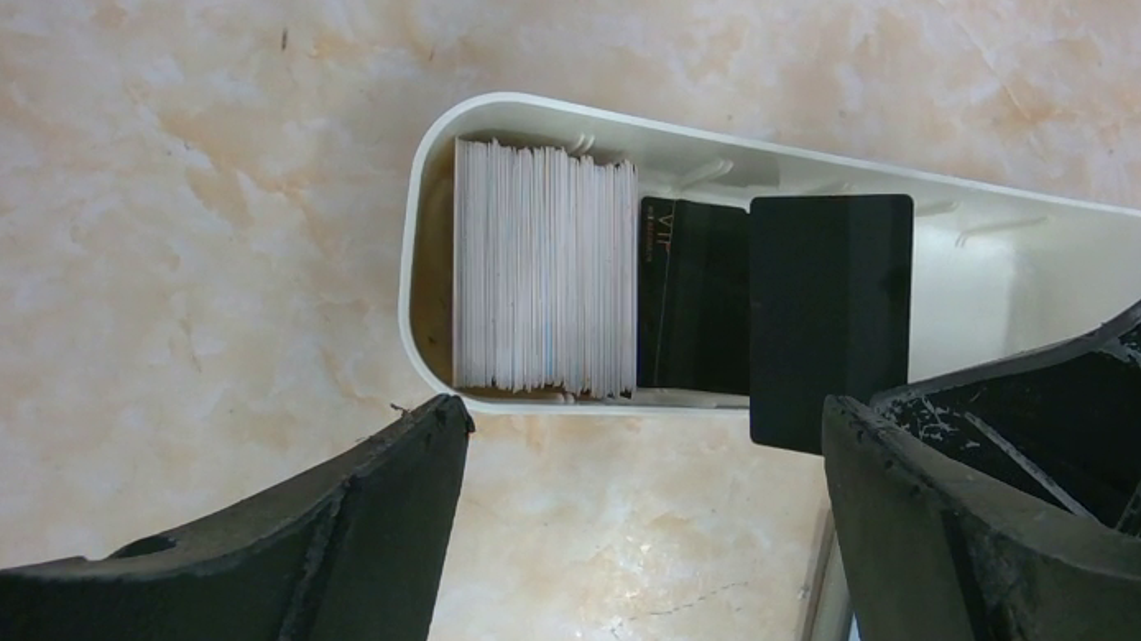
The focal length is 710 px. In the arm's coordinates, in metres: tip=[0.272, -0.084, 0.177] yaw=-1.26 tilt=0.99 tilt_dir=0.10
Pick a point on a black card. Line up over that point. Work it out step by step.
Black card: at (832, 240)
Where the gripper would land: (554, 403)
Error right in the image ≈ 0.072 m
Error up in the image ≈ 0.049 m
Image right, in the arm's axes = (cos(yaw), sin(yaw)) = (cos(-1.26), sin(-1.26)) = (0.306, -0.952)
Image up, in the arm's axes = (-sin(yaw), cos(yaw)) = (0.952, 0.306)
Move = error right × image right + error up × image up = 0.072 × (0.306, -0.952) + 0.049 × (0.952, 0.306) = (0.069, -0.054) m
New position = tip + move = (0.272, -0.084) + (0.069, -0.054) = (0.341, -0.138) m
Distance to move = √(0.069² + (-0.054)²) = 0.088 m
Lined up before moving (within 0.02 m)? 0.088 ≥ 0.02, so no
